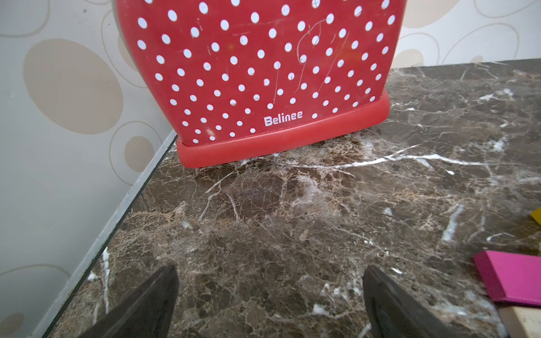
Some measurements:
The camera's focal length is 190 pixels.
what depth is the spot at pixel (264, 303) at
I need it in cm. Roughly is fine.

The spot at pixel (264, 303) sits about 15 cm away.

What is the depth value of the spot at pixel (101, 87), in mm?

The camera is 267 mm from the spot at pixel (101, 87).

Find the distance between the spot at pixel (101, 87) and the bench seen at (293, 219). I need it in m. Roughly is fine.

roughly 0.31 m

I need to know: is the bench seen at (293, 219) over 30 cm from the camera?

no

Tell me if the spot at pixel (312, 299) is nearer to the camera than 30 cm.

yes

